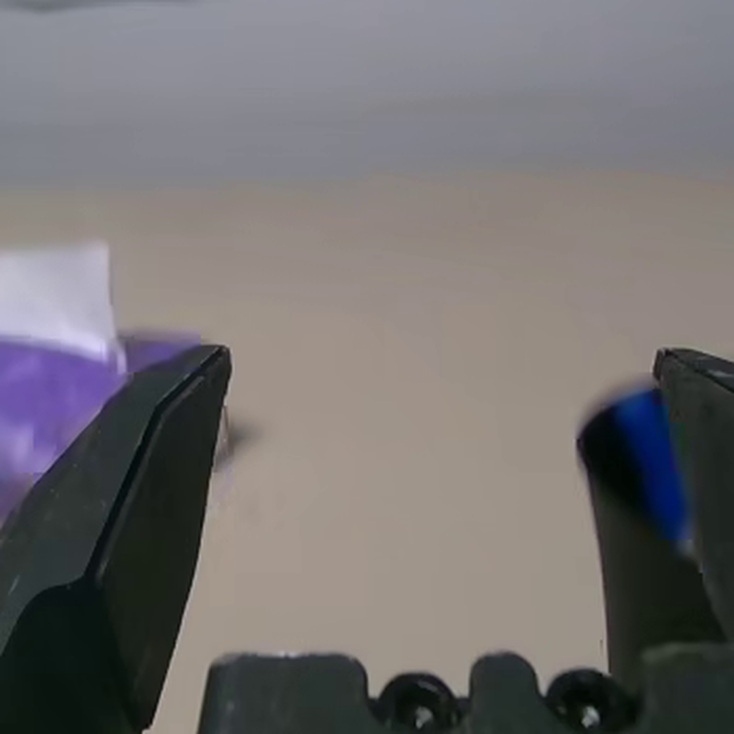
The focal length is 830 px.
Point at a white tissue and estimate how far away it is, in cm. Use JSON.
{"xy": [44, 295], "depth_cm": 39.7}
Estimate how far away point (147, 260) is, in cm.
82.8
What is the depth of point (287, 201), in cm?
107.1
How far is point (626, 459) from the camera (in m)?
0.198
